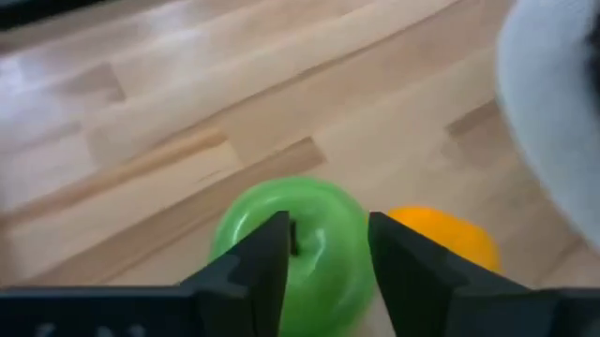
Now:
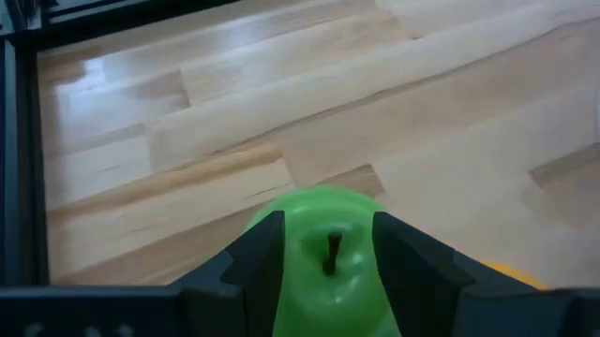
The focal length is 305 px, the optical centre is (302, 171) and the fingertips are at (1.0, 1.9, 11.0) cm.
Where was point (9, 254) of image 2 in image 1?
out of view
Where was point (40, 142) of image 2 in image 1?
out of view
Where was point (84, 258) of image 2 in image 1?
[35, 264]
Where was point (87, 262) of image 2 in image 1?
[39, 267]
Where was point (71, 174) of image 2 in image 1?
[4, 181]
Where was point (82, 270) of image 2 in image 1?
[34, 275]
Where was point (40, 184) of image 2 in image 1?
out of view
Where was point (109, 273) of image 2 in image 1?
[63, 275]
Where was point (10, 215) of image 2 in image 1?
out of view
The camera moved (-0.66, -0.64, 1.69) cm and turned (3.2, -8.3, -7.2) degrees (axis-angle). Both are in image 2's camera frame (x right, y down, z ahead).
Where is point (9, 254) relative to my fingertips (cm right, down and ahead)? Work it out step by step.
In image 1: out of view, so can't triangulate
Depth by eye ≈ 19.0 cm
Right of the camera ≈ -18.5 cm
Down from the camera ≈ 5.2 cm
Offset = (right, down, depth) - fingertips = (-18.5, 5.2, 19.0) - (1.0, 1.9, 11.0) = (-19.5, 3.3, 8.0) cm
Would the fingertips close on that exact spot? no
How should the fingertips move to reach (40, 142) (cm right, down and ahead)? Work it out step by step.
In image 1: out of view, so can't triangulate
Depth by eye ≈ 23.1 cm
Right of the camera ≈ -20.2 cm
Down from the camera ≈ -2.2 cm
Offset = (right, down, depth) - fingertips = (-20.2, -2.2, 23.1) - (1.0, 1.9, 11.0) = (-21.2, -4.1, 12.1) cm
Would the fingertips close on that exact spot? no
